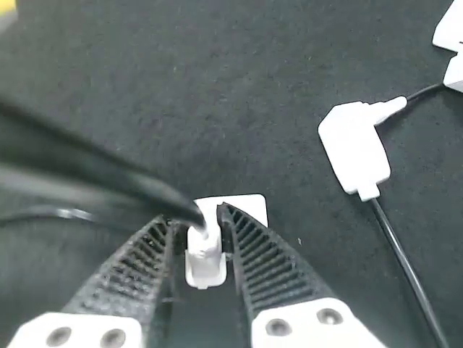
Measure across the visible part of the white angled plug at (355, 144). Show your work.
True span ≈ 5.4 cm
Opposite edges: (345, 190), (365, 103)
Apparent span = √((365 − 345)² + (190 − 103)²) = 89 px
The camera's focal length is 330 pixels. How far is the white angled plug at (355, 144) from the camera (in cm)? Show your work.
Depth = focal length × true span ÷ apparent span = 330 × 5.4 ÷ 89 = 20.0 cm
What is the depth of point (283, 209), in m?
0.204
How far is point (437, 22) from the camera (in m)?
0.254
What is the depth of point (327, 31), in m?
0.254
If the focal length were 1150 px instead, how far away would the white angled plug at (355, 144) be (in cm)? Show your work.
Depth = focal length × true span ÷ apparent span = 1150 × 5.4 ÷ 89 = 69.8 cm
